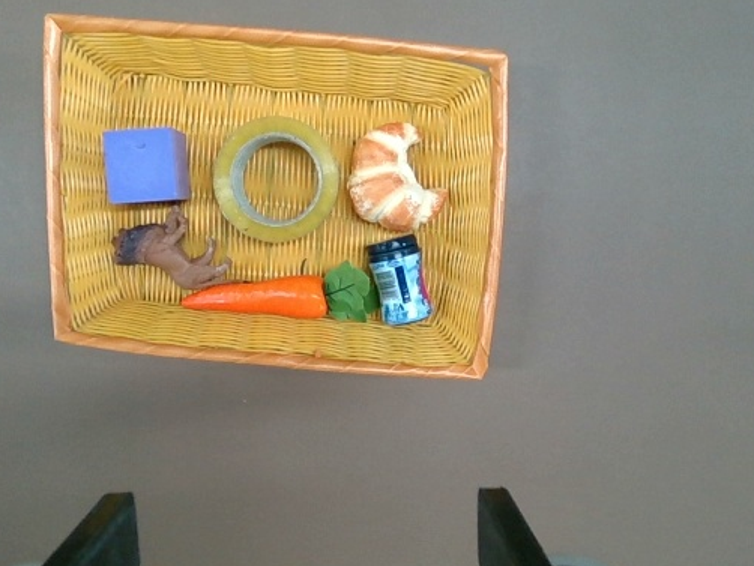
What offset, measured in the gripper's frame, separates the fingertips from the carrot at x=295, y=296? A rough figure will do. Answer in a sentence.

I can touch the carrot at x=295, y=296 with my fingertips by moving 34 mm left, 7 mm up and 383 mm forward.

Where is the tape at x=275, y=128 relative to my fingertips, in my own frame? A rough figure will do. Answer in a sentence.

Relative to the jaws and in their own frame, the tape at x=275, y=128 is 49 mm left, 159 mm up and 371 mm forward.

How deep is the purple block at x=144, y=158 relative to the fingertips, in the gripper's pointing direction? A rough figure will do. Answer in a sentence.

The forward distance from the fingertips along the tool axis to the purple block at x=144, y=158 is 353 mm.

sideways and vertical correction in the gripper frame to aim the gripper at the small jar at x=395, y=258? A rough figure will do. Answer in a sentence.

Aligning the claw with the small jar at x=395, y=258 in the tool frame takes 58 mm right and 43 mm up.

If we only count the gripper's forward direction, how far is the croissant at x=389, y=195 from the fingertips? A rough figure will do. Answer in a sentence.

The along-axis distance from the fingertips to the croissant at x=389, y=195 works out to 367 mm.

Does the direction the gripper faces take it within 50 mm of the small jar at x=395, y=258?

No

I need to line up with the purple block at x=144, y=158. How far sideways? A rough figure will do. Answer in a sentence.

The off-center distance of the purple block at x=144, y=158 from the gripper centerline is 160 mm left.

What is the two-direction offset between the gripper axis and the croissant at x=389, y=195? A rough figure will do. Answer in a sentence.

To center the croissant at x=389, y=195 on the tool axis, the gripper moves 52 mm right and 99 mm up.

